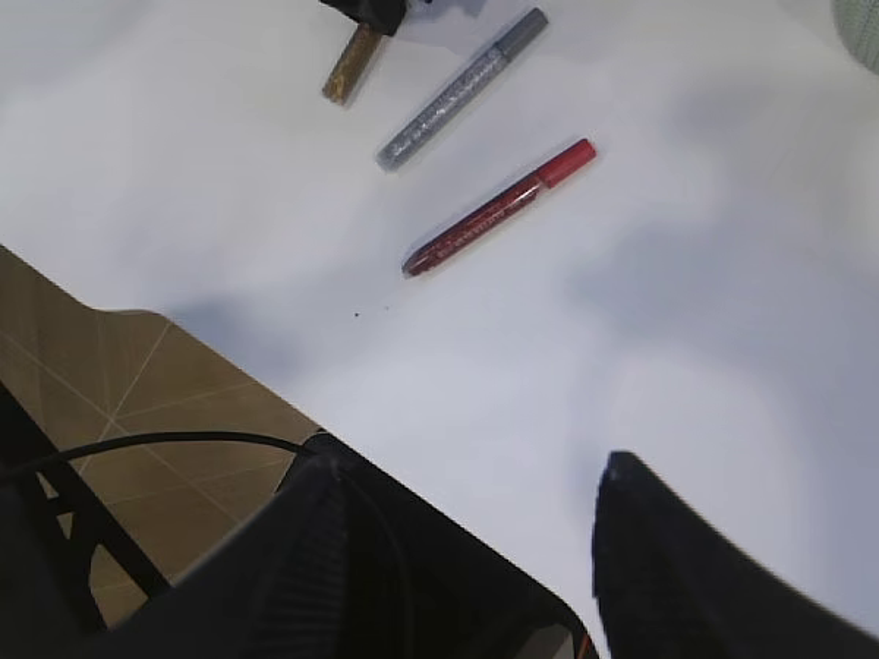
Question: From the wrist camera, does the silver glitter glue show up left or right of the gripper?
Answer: Relative to my fingers, the silver glitter glue is on my right.

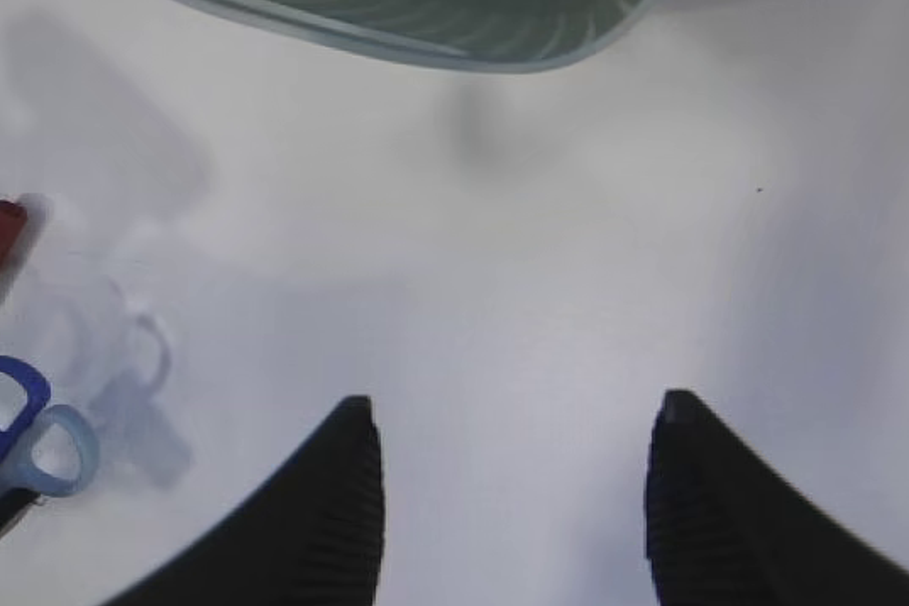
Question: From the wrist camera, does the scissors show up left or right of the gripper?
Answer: Relative to my fingers, the scissors is on my left.

